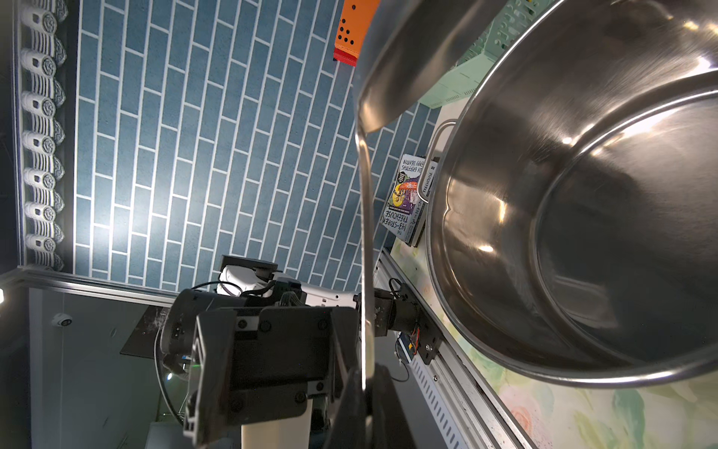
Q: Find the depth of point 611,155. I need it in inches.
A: 10.5 in.
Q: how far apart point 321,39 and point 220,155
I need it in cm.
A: 37.1 cm.
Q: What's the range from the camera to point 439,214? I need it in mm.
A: 297 mm.
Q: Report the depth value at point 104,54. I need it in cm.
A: 54.5 cm.
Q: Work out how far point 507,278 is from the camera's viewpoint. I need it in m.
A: 0.291 m.
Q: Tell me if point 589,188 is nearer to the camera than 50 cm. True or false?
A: True.
